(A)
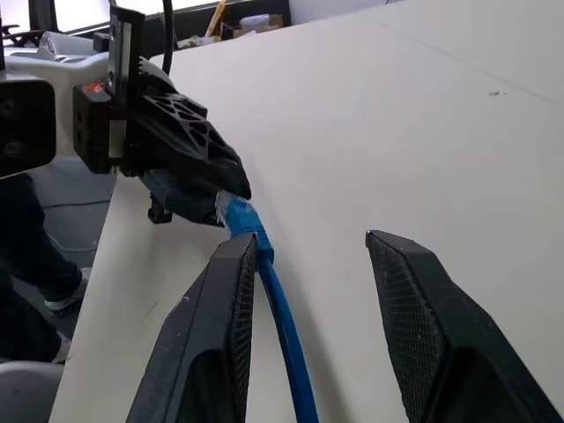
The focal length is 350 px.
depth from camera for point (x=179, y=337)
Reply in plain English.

Point (x=179, y=337) appears at a camera distance of 6.1 cm.

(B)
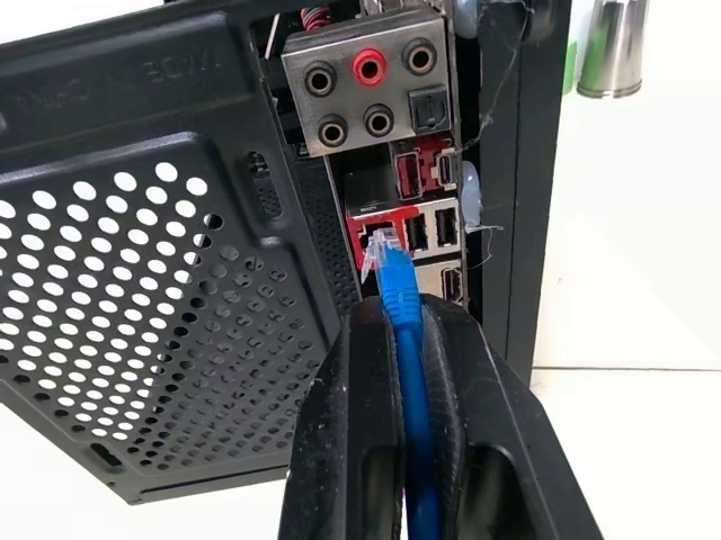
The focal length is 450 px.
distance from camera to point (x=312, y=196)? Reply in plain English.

From the lens, point (x=312, y=196) is about 12.1 cm away.

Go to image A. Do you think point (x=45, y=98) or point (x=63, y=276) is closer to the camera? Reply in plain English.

Of point (x=45, y=98) and point (x=63, y=276), the one in front from the camera's view is point (x=45, y=98).

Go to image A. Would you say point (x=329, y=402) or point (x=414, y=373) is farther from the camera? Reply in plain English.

Comparing how far point (x=329, y=402) and point (x=414, y=373) are from the camera, the farther is point (x=329, y=402).

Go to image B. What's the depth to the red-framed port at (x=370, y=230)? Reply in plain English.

The red-framed port at (x=370, y=230) lies at roughly 12.6 cm from the camera.

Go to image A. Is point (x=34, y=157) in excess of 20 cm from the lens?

no

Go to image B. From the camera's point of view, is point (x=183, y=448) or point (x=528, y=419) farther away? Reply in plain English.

For point (x=528, y=419) versus point (x=183, y=448), the deeper object is point (x=183, y=448).

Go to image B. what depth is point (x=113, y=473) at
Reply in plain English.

From the lens, point (x=113, y=473) is about 19.1 cm away.

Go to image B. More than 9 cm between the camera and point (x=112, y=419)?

yes

